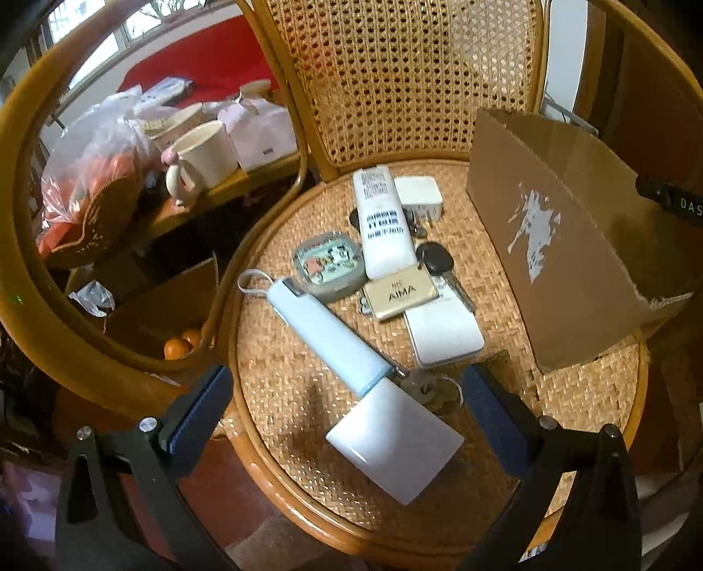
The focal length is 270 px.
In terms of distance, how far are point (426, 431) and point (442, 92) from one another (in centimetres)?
37.0

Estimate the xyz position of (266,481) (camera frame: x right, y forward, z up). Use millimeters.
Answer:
(-57, 149, -137)

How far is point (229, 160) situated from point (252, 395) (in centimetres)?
34.8

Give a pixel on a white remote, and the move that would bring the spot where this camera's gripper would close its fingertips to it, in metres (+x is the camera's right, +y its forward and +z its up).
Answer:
[385, 224], offset (0.031, 0.088, 0.087)

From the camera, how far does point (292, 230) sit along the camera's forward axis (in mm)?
295

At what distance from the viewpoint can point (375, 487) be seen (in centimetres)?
14.1

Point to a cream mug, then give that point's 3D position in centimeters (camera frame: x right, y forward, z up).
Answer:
(204, 156), at (-21.1, 32.6, 19.3)

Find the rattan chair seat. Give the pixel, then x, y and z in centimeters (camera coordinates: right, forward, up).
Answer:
(281, 387), at (-5.0, 19.0, -7.5)

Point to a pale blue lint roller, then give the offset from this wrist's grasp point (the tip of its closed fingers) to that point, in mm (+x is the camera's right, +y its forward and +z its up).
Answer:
(365, 378), offset (11, 28, -20)

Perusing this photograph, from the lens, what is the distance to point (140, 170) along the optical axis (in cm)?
34.1

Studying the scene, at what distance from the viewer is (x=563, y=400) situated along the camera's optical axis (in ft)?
0.474

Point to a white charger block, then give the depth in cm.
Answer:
(418, 193), 26.3 cm

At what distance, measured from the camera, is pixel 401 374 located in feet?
0.584

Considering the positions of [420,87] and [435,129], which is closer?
[420,87]

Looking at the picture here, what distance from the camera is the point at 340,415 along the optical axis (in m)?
0.173

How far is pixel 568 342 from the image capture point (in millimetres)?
126

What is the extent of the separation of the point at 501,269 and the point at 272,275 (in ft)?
0.720

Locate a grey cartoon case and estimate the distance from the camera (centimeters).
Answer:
[331,265], 21.6 centimeters

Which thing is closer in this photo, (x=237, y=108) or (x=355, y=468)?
(x=355, y=468)

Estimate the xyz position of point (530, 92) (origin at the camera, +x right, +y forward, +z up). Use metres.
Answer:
(0.250, 0.233, 0.267)

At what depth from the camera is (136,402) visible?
0.117 m

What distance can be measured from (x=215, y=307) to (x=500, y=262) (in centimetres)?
27.5

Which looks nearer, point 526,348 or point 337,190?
point 526,348
